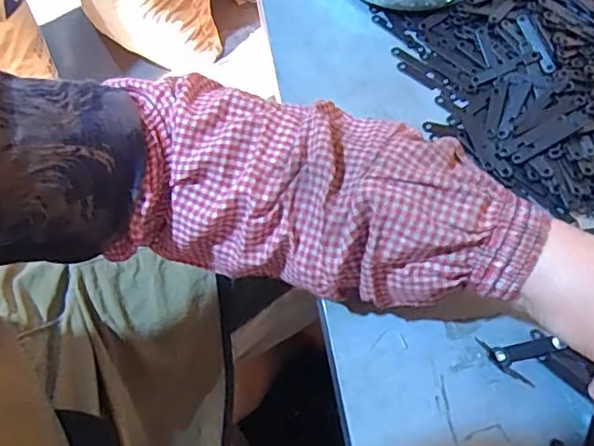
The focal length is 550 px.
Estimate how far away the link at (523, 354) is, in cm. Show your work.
Edges: (490, 360), (561, 342)
Real span: about 4.4 cm
Apparent span = sqrt((561 - 490)^2 + (360 - 342)^2) = 73 px
Distance = focal length * real span / apparent span = 550 * 4.4 / 73 = 33.2 cm
